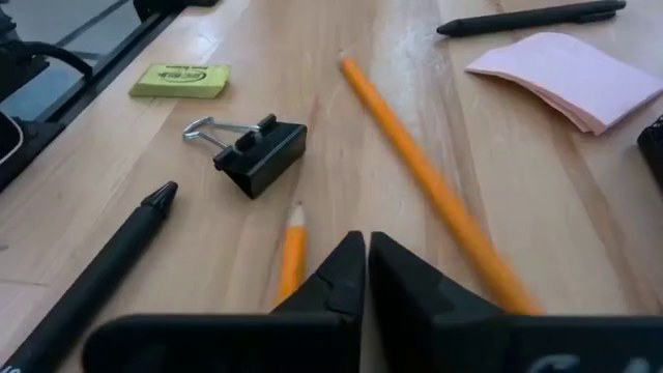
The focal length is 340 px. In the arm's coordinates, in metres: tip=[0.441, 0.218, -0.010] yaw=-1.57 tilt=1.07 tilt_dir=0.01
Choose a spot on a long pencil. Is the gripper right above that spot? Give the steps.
Long pencil: at (487, 275)
Where the gripper would land: (364, 251)
Error right in the picture ≈ 0.038 m
Error up in the picture ≈ -0.010 m
Picture right, in the arm's axes = (cos(yaw), sin(yaw)) = (cos(-1.57), sin(-1.57)) = (0.001, -1.000)
Picture up, in the arm's axes = (-sin(yaw), cos(yaw)) = (1.000, 0.001)
Move = error right * picture right + error up * picture up = 0.038 * (0.001, -1.000) + (-0.010) * (1.000, 0.001) = (-0.010, -0.038) m
Goal = tip + move = (0.441, 0.218) + (-0.010, -0.038) = (0.431, 0.180) m
Distance to move = sqrt((-0.010)^2 + (-0.038)^2) = 0.039 m
Lined up (within 0.02 m)? 0.039 >= 0.02, so no
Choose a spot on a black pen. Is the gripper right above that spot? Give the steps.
Black pen: at (93, 270)
Where the gripper would land: (364, 251)
Error right in the picture ≈ -0.083 m
Error up in the picture ≈ -0.011 m
Picture right, in the arm's axes = (cos(yaw), sin(yaw)) = (cos(-1.57), sin(-1.57)) = (0.001, -1.000)
Picture up, in the arm's axes = (-sin(yaw), cos(yaw)) = (1.000, 0.001)
Move = error right * picture right + error up * picture up = -0.083 * (0.001, -1.000) + (-0.011) * (1.000, 0.001) = (-0.011, 0.083) m
Goal = tip + move = (0.441, 0.218) + (-0.011, 0.083) = (0.430, 0.301) m
Distance to move = sqrt((-0.011)^2 + 0.083^2) = 0.084 m
Lined up (within 0.02 m)? 0.084 >= 0.02, so no
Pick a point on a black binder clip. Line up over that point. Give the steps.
Black binder clip: at (254, 155)
Where the gripper would land: (364, 251)
Error right in the picture ≈ -0.040 m
Error up in the picture ≈ 0.034 m
Picture right, in the arm's axes = (cos(yaw), sin(yaw)) = (cos(-1.57), sin(-1.57)) = (0.001, -1.000)
Picture up, in the arm's axes = (-sin(yaw), cos(yaw)) = (1.000, 0.001)
Move = error right * picture right + error up * picture up = -0.040 * (0.001, -1.000) + 0.034 * (1.000, 0.001) = (0.034, 0.040) m
Goal = tip + move = (0.441, 0.218) + (0.034, 0.040) = (0.475, 0.258) m
Distance to move = sqrt(0.034^2 + 0.040^2) = 0.052 m
Lined up before moving (within 0.02 m)? 0.052 >= 0.02, so no
